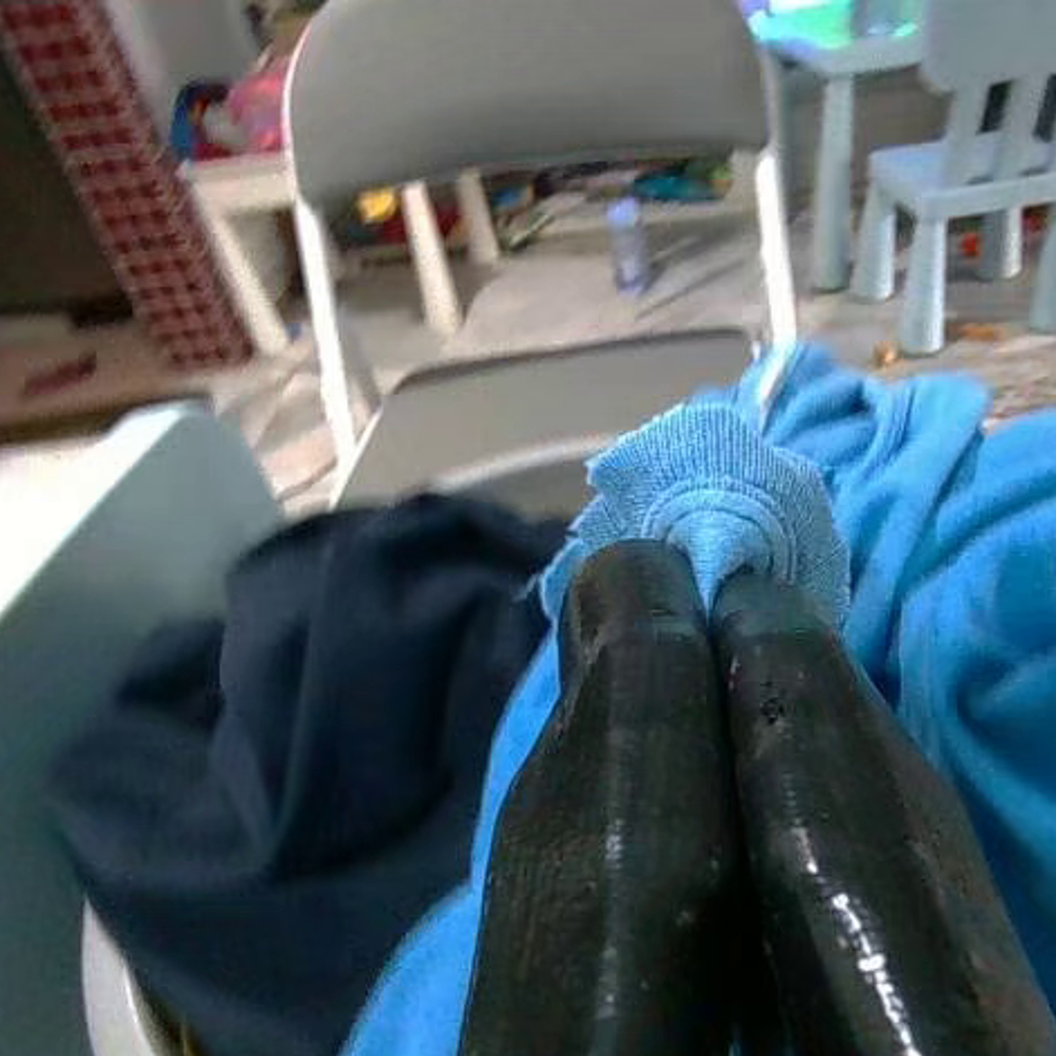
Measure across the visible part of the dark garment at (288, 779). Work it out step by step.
Physical size ~ 14.7 cm
Endpoints: (145, 983), (482, 505)
Apparent size = sqrt((482 - 145)**2 + (983 - 505)**2) = 585 px
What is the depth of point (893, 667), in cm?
14.2
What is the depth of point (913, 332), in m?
1.429
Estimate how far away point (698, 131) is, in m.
0.783
